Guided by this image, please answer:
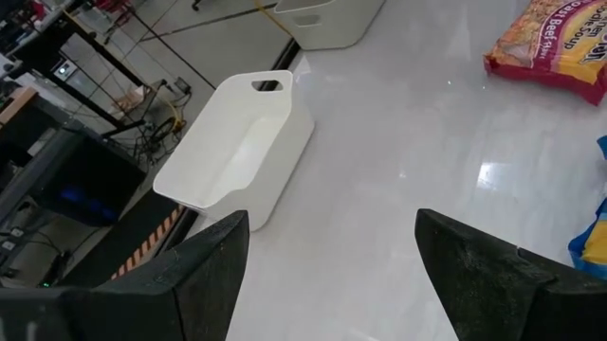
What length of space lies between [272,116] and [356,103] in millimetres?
129

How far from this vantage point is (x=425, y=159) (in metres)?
0.314

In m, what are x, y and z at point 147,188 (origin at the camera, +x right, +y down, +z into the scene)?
(-1.117, 0.109, 2.155)

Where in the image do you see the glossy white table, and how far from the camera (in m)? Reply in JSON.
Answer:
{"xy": [380, 162], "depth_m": 0.339}

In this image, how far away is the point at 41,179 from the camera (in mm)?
1852

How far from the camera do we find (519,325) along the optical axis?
2.45 inches

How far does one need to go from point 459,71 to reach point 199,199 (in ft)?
1.202

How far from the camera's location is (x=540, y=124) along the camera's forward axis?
0.277 m

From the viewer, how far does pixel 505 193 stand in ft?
0.851

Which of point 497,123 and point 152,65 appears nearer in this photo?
point 497,123

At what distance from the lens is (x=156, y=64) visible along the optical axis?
11.380 feet

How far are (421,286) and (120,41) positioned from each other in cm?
561.3

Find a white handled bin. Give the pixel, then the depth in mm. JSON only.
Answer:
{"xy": [237, 151], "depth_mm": 461}

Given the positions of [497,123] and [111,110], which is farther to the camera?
[111,110]

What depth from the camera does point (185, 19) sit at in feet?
12.818

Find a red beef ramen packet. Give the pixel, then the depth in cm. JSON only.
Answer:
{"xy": [556, 47], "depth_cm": 27.7}

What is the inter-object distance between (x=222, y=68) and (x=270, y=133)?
7.799 ft

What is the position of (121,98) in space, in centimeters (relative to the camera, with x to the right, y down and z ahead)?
(-167.3, -67.8, 277.0)

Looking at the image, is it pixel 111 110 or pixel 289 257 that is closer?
pixel 289 257

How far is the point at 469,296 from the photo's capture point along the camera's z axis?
78 millimetres
